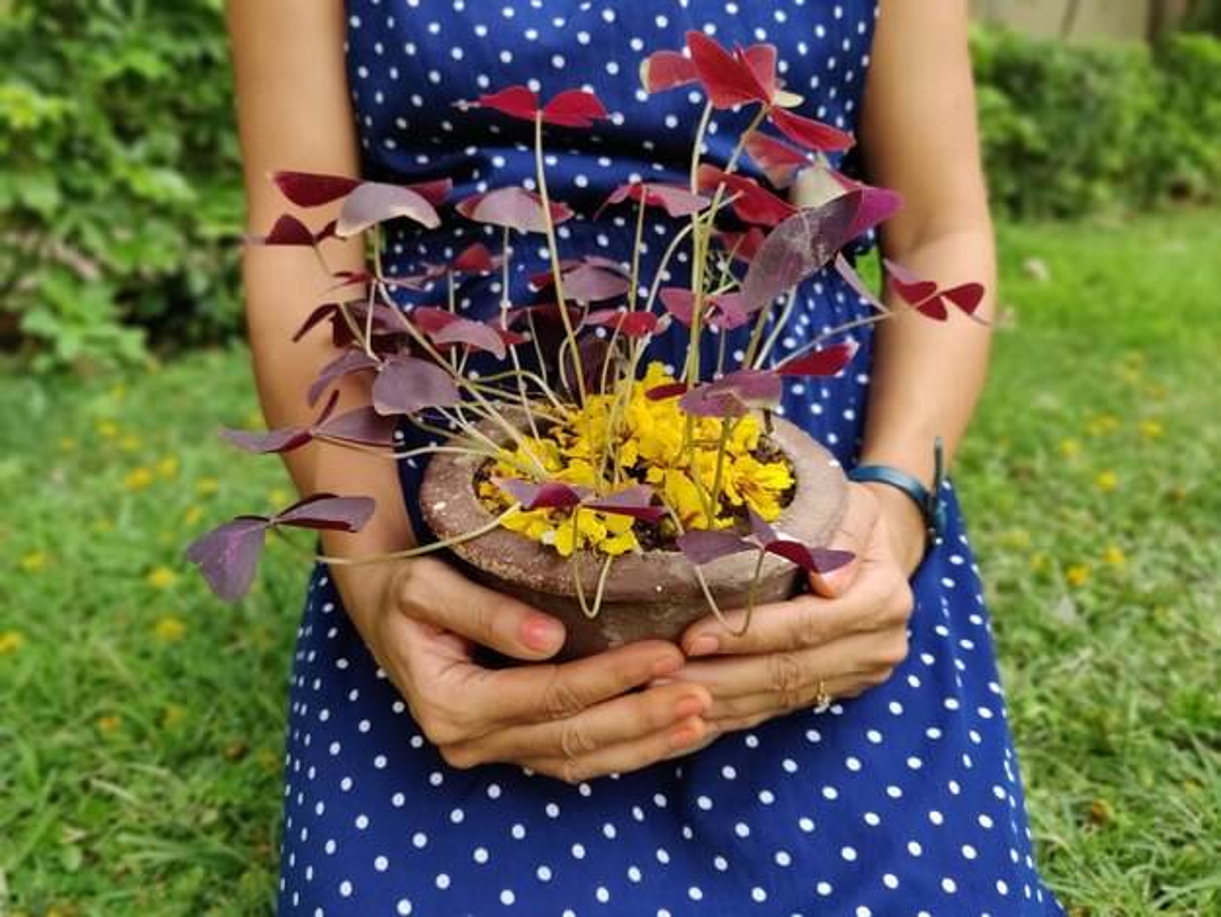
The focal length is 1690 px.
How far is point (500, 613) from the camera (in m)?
0.795
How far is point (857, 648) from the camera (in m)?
0.854
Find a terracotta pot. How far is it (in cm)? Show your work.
Location: (630, 578)
Opposite edges: (459, 558), (829, 539)
Size in the image = sqrt((829 - 459)^2 + (558 - 539)^2) = 370 px
Actual size: about 17.3 cm
Depth = focal length * actual size / size in the image = 1690 * 17.3 / 370 = 79.0 cm
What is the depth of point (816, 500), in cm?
81.4
